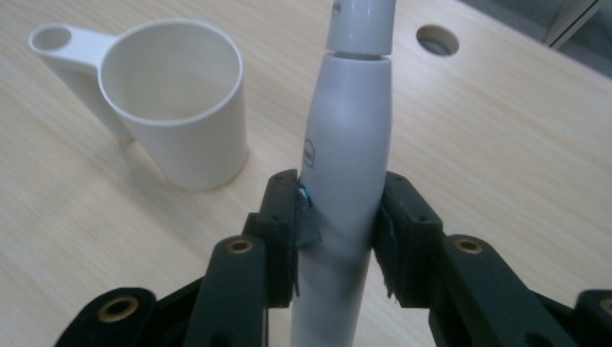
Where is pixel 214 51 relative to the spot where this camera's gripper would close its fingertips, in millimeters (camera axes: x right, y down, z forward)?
(-66, -85, 84)

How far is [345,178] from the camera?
0.278 ft

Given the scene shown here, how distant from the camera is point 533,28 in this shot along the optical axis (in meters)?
1.404

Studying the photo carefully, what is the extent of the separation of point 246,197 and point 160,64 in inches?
4.38

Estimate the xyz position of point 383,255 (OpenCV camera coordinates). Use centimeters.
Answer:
(2.2, 2.3, 8.9)

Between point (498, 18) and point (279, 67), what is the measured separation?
1.543m

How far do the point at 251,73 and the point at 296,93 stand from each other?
48mm

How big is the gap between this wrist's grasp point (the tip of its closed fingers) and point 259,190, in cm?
14.8

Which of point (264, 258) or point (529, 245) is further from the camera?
point (529, 245)

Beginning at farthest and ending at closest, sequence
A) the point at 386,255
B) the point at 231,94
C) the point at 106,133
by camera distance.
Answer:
1. the point at 106,133
2. the point at 231,94
3. the point at 386,255

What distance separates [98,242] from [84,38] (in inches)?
5.37

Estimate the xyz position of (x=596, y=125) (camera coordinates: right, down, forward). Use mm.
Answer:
(305, -51, 325)

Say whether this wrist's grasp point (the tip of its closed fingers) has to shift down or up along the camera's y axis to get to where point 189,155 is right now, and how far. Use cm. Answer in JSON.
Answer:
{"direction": "up", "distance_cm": 2.0}

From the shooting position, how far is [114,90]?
174 millimetres

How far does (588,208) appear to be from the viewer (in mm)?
281

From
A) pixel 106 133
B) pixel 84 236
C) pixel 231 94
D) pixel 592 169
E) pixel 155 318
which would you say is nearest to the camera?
pixel 155 318

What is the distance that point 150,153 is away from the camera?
0.663 feet

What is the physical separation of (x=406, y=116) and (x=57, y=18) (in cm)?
35.4

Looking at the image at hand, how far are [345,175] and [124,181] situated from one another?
0.720 feet

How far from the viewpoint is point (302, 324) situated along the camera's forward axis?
109 mm

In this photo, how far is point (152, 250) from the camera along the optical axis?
0.225 metres

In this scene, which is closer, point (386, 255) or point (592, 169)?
point (386, 255)

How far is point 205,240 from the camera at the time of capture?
0.761ft

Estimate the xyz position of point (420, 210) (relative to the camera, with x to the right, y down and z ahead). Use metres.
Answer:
(0.029, 0.009, 0.079)

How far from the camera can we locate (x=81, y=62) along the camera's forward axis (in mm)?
166

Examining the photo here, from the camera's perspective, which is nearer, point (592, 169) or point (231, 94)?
point (231, 94)

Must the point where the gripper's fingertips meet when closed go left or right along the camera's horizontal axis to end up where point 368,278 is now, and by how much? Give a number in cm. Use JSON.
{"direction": "right", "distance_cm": 3.9}
